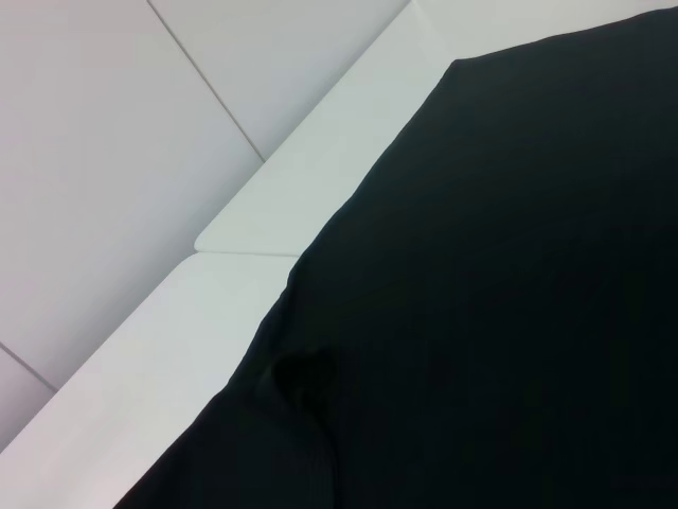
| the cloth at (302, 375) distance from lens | 46 cm |
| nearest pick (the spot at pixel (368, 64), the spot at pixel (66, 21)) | the spot at pixel (66, 21) |
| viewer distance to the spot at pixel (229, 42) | 83 cm |
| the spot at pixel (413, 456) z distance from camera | 37 cm |
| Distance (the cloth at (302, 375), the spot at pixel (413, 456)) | 12 cm |
